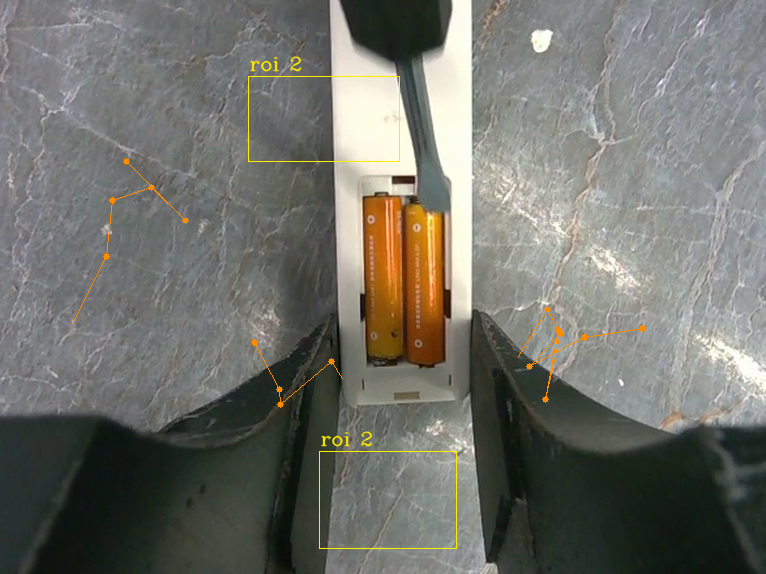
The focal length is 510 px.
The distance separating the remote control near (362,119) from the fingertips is 6.0 centimeters.
